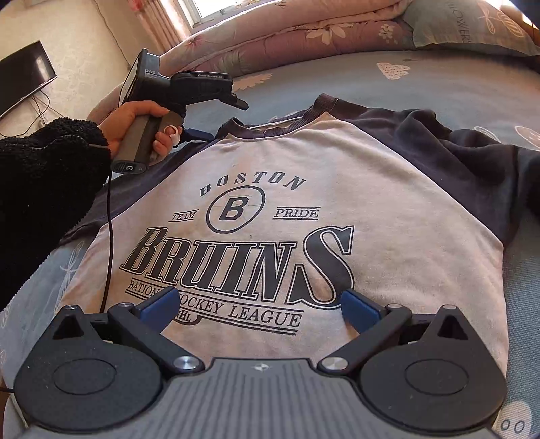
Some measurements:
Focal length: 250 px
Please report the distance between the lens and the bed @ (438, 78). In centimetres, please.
30.7 cm
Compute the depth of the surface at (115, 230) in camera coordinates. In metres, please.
0.309 m
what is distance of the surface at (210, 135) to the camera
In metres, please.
0.394 m
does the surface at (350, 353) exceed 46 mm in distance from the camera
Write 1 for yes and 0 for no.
1
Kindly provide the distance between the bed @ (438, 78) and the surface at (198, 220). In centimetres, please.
47.5 cm
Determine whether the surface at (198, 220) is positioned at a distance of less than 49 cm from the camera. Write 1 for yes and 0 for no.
1
